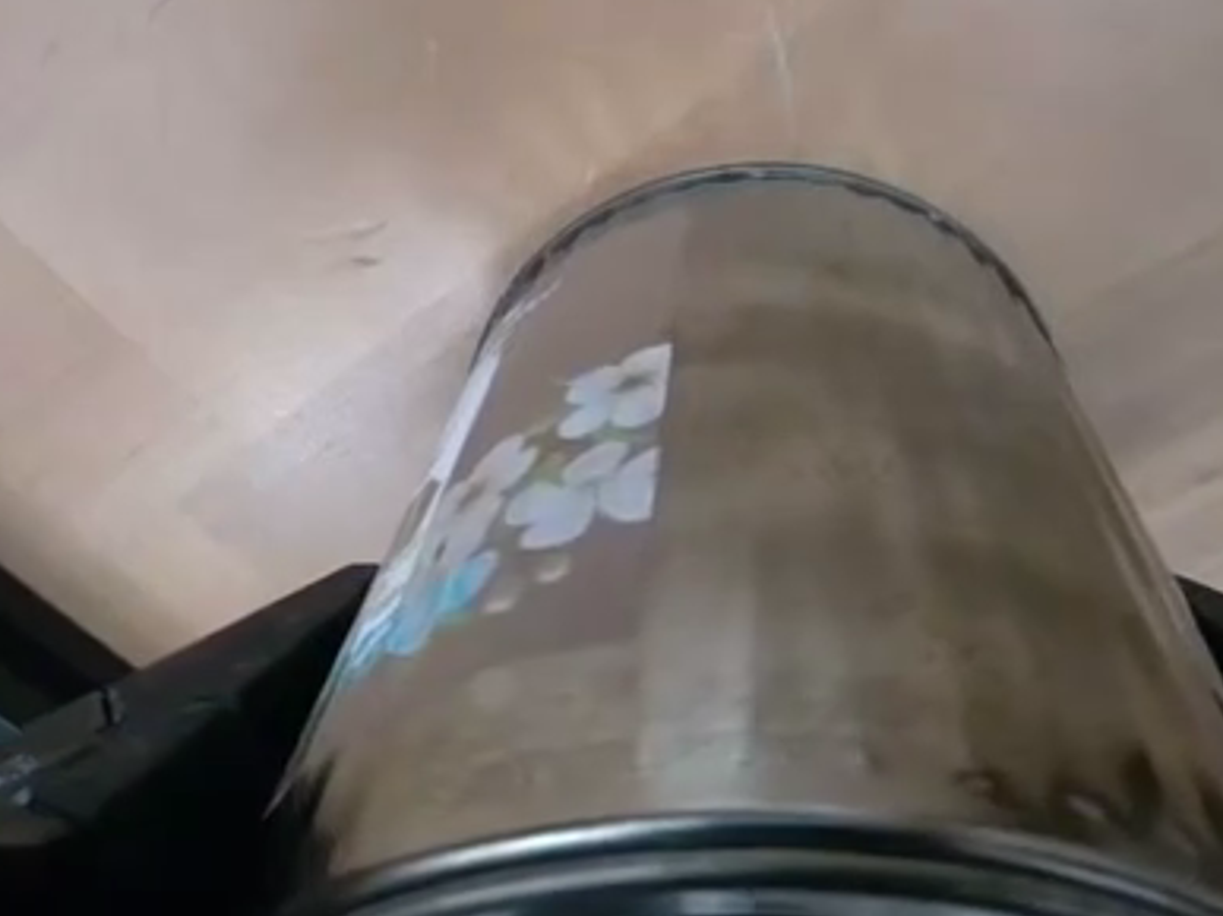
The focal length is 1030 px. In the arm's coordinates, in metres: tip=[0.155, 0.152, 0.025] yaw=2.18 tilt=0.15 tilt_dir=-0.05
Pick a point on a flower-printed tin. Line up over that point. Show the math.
Flower-printed tin: pixel (750, 544)
Spot straight below the gripper: (760, 501)
Offset right in the image ≈ -0.001 m
Offset up in the image ≈ 0.029 m, after correcting for the viewing angle (in raw pixels, the point is below the landing spot)
Image right, in the arm's axes = (cos(yaw), sin(yaw)) = (cos(2.18), sin(2.18)) = (-0.572, 0.820)
Image up, in the arm's axes = (-sin(yaw), cos(yaw)) = (-0.820, -0.572)
Move = offset right * image right + offset up * image up = -0.001 * (-0.572, 0.820) + 0.029 * (-0.820, -0.572) = (-0.023, -0.017) m
New position = tip + move = (0.155, 0.152) + (-0.023, -0.017) = (0.132, 0.135) m
Distance to move = sqrt((-0.023)^2 + (-0.017)^2) = 0.029 m
Already lined up (within 0.02 m)? 0.029 >= 0.02, so no
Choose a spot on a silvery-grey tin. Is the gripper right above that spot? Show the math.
Silvery-grey tin: pixel (750, 608)
Spot straight below the gripper: (760, 501)
Offset right in the image ≈ -0.001 m
Offset up in the image ≈ 0.027 m, after correcting for the viewing angle (in raw pixels, the point is below the landing spot)
Image right, in the arm's axes = (cos(yaw), sin(yaw)) = (cos(2.18), sin(2.18)) = (-0.572, 0.820)
Image up, in the arm's axes = (-sin(yaw), cos(yaw)) = (-0.820, -0.572)
Move = offset right * image right + offset up * image up = -0.001 * (-0.572, 0.820) + 0.027 * (-0.820, -0.572) = (-0.022, -0.016) m
New position = tip + move = (0.155, 0.152) + (-0.022, -0.016) = (0.133, 0.136) m
Distance to move = sqrt((-0.022)^2 + (-0.016)^2) = 0.027 m
Lined up (within 0.02 m)? 0.027 >= 0.02, so no
